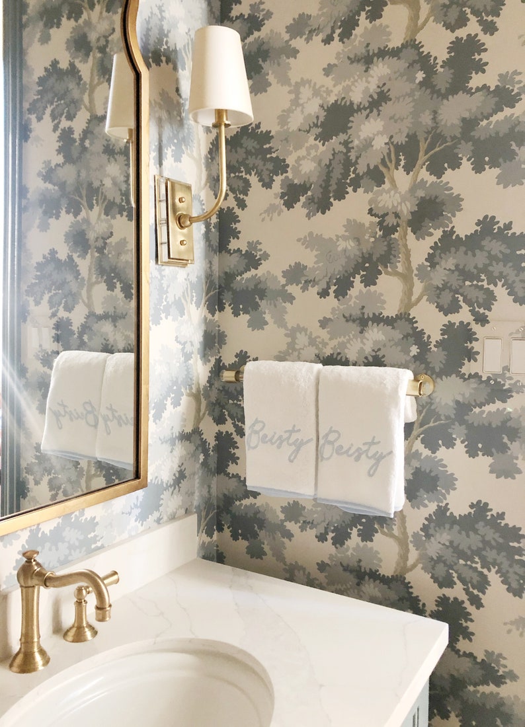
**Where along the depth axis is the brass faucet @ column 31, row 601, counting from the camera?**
1.43 metres

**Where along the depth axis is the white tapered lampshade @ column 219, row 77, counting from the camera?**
1.64 metres

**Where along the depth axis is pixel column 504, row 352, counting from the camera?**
1.59 metres

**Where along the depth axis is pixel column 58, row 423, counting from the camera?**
1.49 metres

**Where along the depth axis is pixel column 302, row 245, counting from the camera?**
1.79 metres

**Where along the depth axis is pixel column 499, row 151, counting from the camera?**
1.57 metres

